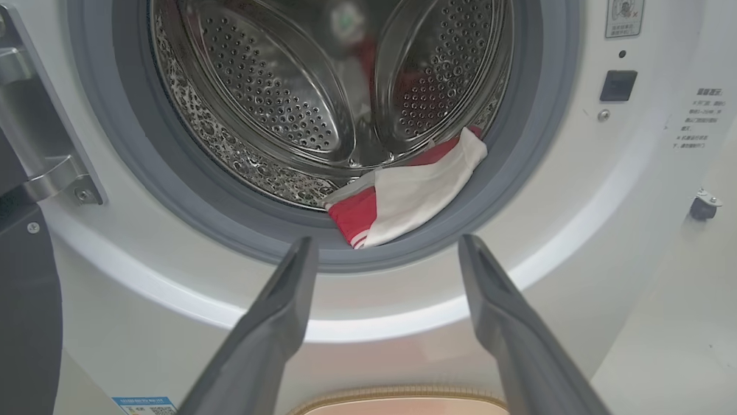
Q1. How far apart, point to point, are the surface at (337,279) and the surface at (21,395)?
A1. 9.2 in

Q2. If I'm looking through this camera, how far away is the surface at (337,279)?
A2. 13.8 in

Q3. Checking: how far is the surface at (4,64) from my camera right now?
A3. 8.6 in

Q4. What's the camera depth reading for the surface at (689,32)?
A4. 8.4 in

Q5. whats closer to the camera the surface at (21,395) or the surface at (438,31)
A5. the surface at (21,395)

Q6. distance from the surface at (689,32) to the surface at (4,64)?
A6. 16.9 in

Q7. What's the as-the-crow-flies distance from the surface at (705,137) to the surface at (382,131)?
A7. 17.4 in

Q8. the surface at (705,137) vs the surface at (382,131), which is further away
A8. the surface at (382,131)

